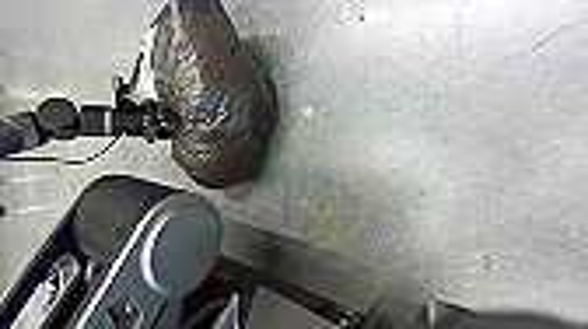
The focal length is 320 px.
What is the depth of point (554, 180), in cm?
37.5
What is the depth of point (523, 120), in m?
0.391
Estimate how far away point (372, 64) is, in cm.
50.1
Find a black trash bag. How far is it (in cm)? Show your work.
Pixel: (211, 85)
Edges: (166, 102), (261, 77)
Span in pixels = √((261 - 166)² + (102 - 77)²) = 98 px
Actual span ≈ 16.7 cm
Distance = focal length × actual span / span in pixels = 320 × 16.7 / 98 = 54.5 cm
